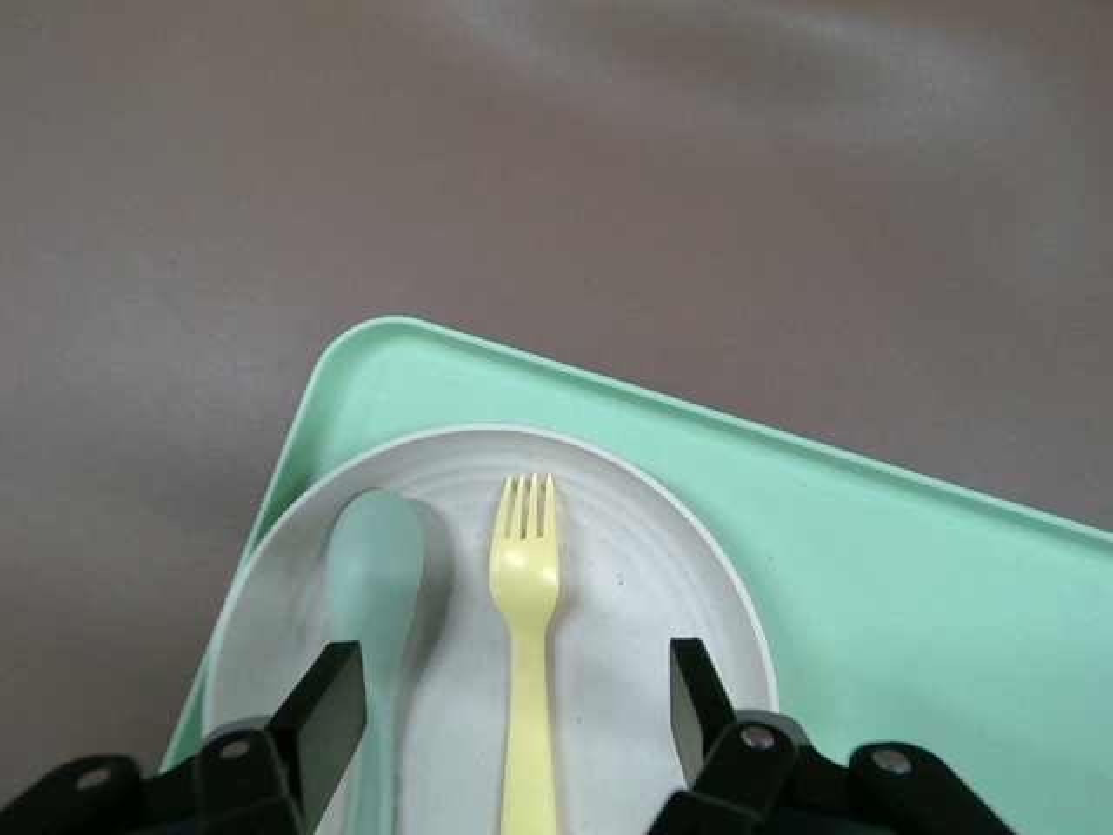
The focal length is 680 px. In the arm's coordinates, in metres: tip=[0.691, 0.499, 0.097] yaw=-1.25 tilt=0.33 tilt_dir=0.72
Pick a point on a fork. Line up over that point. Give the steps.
Fork: pixel (524, 569)
Spot straight below the gripper: (561, 623)
Error right in the picture ≈ -0.011 m
Error up in the picture ≈ 0.021 m
Picture right, in the arm's axes = (cos(yaw), sin(yaw)) = (cos(-1.25), sin(-1.25)) = (0.315, -0.949)
Picture up, in the arm's axes = (-sin(yaw), cos(yaw)) = (0.949, 0.315)
Move = error right * picture right + error up * picture up = -0.011 * (0.315, -0.949) + 0.021 * (0.949, 0.315) = (0.016, 0.017) m
Target = tip + move = (0.691, 0.499) + (0.016, 0.017) = (0.707, 0.516) m
Distance to move = sqrt(0.016^2 + 0.017^2) = 0.023 m
Already lined up (within 0.02 m)? 0.023 >= 0.02, so no
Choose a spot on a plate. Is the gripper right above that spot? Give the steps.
Plate: pixel (647, 578)
Spot straight below the gripper: (561, 623)
Error right in the picture ≈ 0.032 m
Error up in the picture ≈ 0.016 m
Picture right, in the arm's axes = (cos(yaw), sin(yaw)) = (cos(-1.25), sin(-1.25)) = (0.315, -0.949)
Picture up, in the arm's axes = (-sin(yaw), cos(yaw)) = (0.949, 0.315)
Move = error right * picture right + error up * picture up = 0.032 * (0.315, -0.949) + 0.016 * (0.949, 0.315) = (0.025, -0.025) m
Target = tip + move = (0.691, 0.499) + (0.025, -0.025) = (0.716, 0.474) m
Distance to move = sqrt(0.025^2 + (-0.025)^2) = 0.035 m
Lined up (within 0.02 m)? 0.035 >= 0.02, so no
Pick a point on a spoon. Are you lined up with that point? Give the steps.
Spoon: pixel (376, 547)
Spot straight below the gripper: (561, 623)
Error right in the picture ≈ -0.060 m
Error up in the picture ≈ 0.029 m
Picture right, in the arm's axes = (cos(yaw), sin(yaw)) = (cos(-1.25), sin(-1.25)) = (0.315, -0.949)
Picture up, in the arm's axes = (-sin(yaw), cos(yaw)) = (0.949, 0.315)
Move = error right * picture right + error up * picture up = -0.060 * (0.315, -0.949) + 0.029 * (0.949, 0.315) = (0.009, 0.066) m
Target = tip + move = (0.691, 0.499) + (0.009, 0.066) = (0.700, 0.565) m
Distance to move = sqrt(0.009^2 + 0.066^2) = 0.067 m
Lined up (within 0.02 m)? 0.067 >= 0.02, so no
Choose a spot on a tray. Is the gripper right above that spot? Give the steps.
Tray: pixel (936, 616)
Spot straight below the gripper: (561, 623)
Error right in the picture ≈ 0.134 m
Error up in the picture ≈ 0.001 m
Picture right, in the arm's axes = (cos(yaw), sin(yaw)) = (cos(-1.25), sin(-1.25)) = (0.315, -0.949)
Picture up, in the arm's axes = (-sin(yaw), cos(yaw)) = (0.949, 0.315)
Move = error right * picture right + error up * picture up = 0.134 * (0.315, -0.949) + 0.001 * (0.949, 0.315) = (0.043, -0.127) m
Target = tip + move = (0.691, 0.499) + (0.043, -0.127) = (0.734, 0.372) m
Distance to move = sqrt(0.043^2 + (-0.127)^2) = 0.134 m
Lined up (within 0.02 m)? 0.134 >= 0.02, so no
